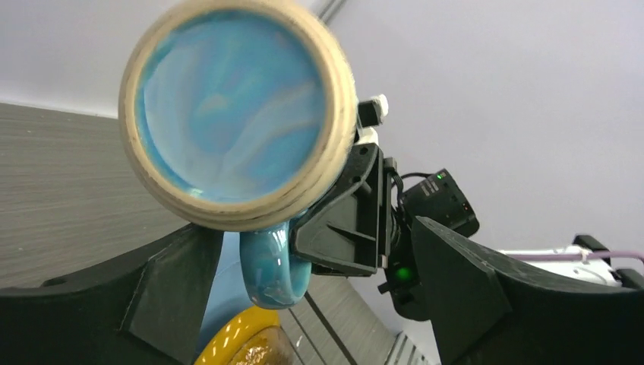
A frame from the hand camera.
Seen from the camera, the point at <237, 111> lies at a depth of 0.112 meters.
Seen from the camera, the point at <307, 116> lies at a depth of 0.108 meters.
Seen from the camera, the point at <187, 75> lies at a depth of 0.112 meters.
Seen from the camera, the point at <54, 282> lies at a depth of 0.076 meters.
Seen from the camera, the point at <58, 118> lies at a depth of 0.549 meters.
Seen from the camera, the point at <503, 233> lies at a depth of 0.717 meters.
